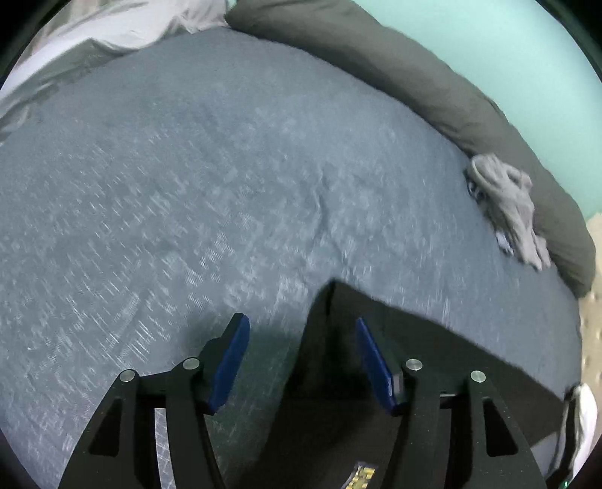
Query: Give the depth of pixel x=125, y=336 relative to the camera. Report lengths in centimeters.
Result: 12 centimeters
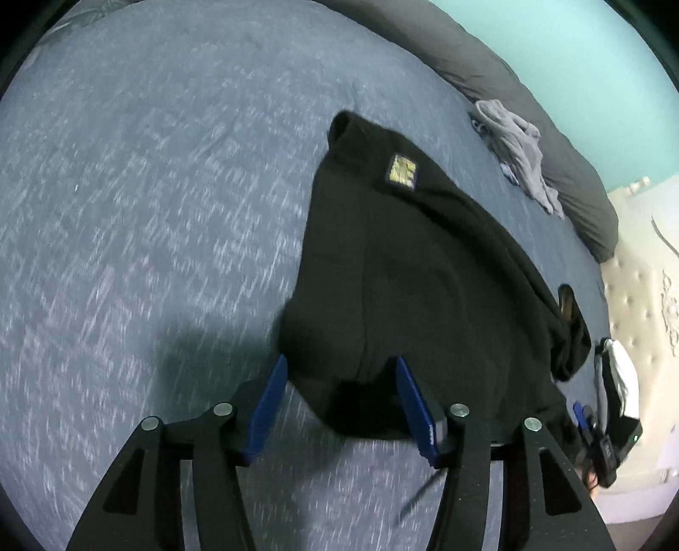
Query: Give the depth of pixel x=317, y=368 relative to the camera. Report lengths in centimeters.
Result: 16 centimeters
